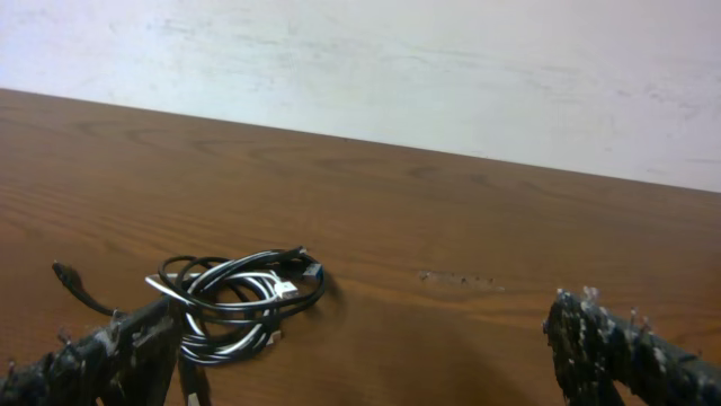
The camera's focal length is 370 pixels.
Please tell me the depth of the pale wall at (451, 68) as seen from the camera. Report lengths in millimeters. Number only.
540
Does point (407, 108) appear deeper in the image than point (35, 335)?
yep
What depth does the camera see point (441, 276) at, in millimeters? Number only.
360
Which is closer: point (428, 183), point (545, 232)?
point (545, 232)
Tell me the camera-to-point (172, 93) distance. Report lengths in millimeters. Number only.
620
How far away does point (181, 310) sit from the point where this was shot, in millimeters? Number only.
270
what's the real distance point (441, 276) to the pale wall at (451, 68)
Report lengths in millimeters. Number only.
331
